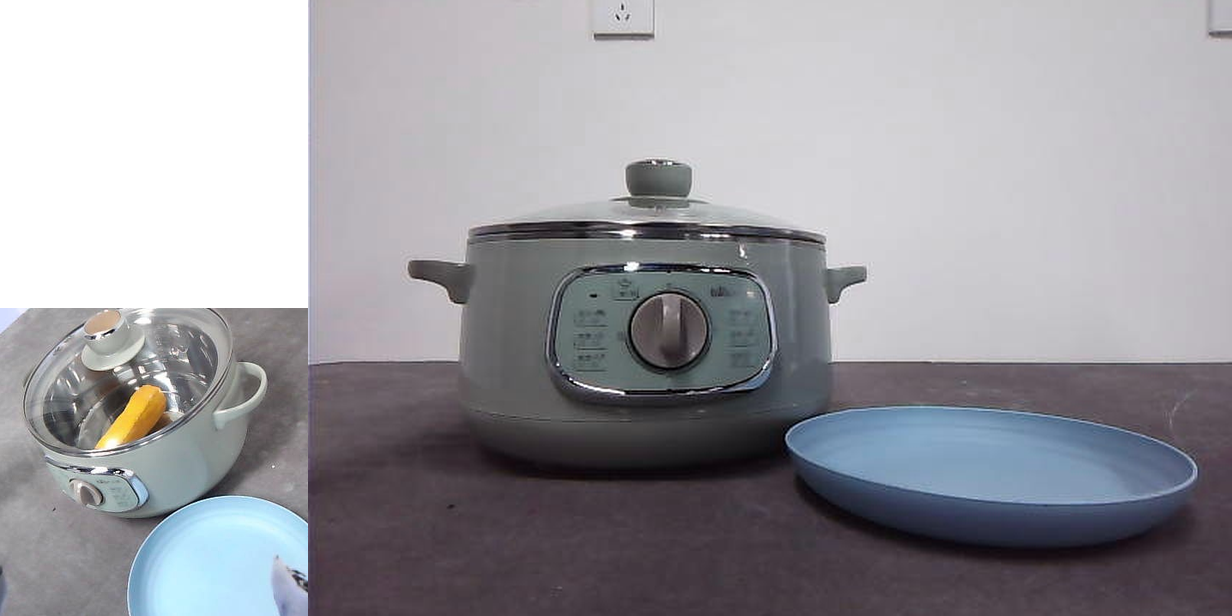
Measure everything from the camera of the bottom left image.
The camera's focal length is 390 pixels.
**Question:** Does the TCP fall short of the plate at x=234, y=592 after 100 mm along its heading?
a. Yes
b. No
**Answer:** a

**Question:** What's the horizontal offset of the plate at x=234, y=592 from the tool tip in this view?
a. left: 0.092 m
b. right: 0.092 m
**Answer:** b

